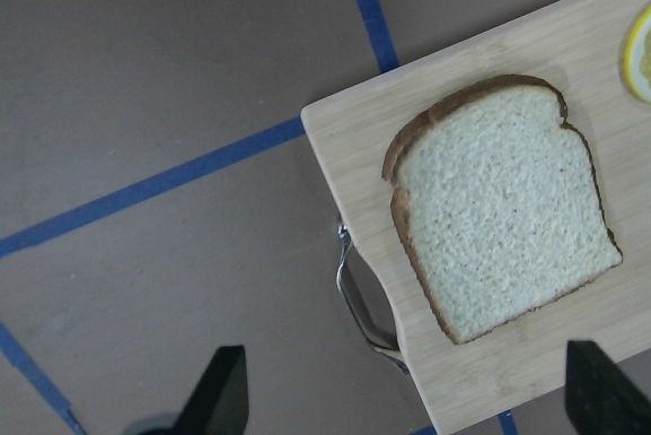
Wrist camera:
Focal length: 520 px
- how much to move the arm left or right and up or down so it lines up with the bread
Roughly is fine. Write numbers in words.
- right by six centimetres; up by two centimetres
